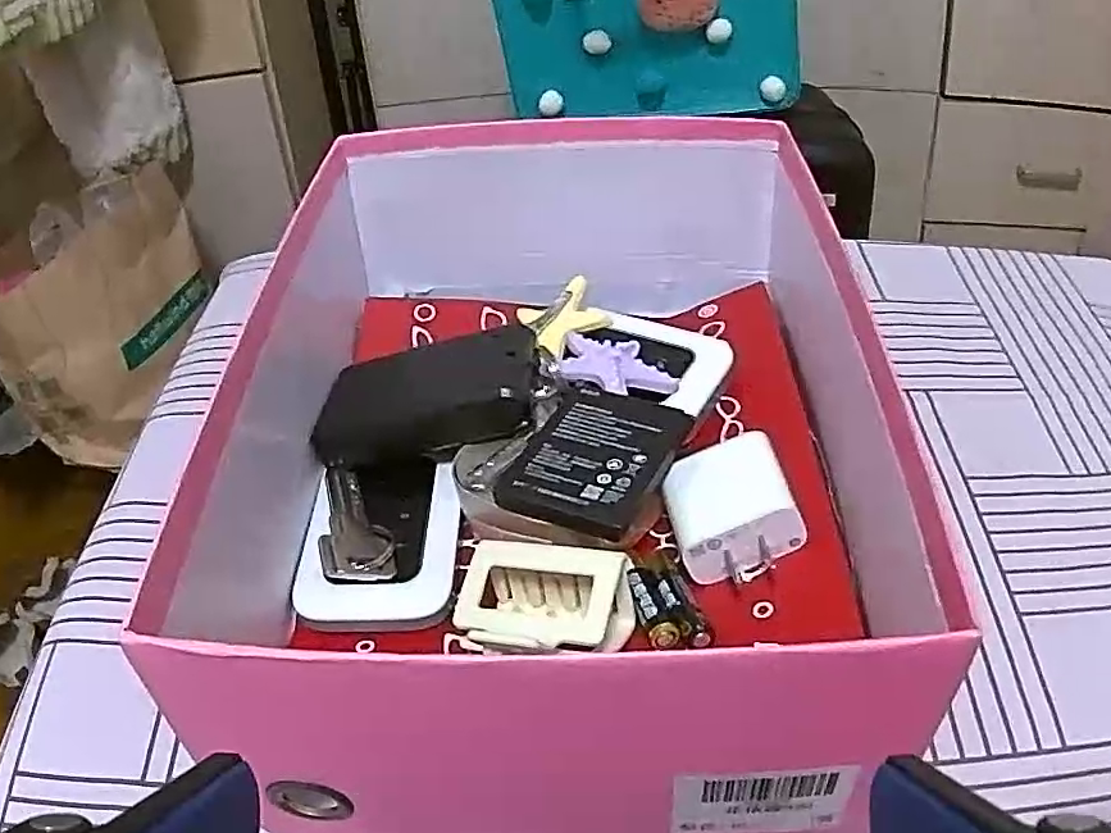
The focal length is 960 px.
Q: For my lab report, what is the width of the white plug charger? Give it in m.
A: 0.043 m.
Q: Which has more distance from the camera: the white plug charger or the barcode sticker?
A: The white plug charger.
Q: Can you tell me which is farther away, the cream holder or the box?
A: The cream holder.
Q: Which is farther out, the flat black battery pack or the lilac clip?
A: The lilac clip.
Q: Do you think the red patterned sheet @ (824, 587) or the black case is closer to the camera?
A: The red patterned sheet.
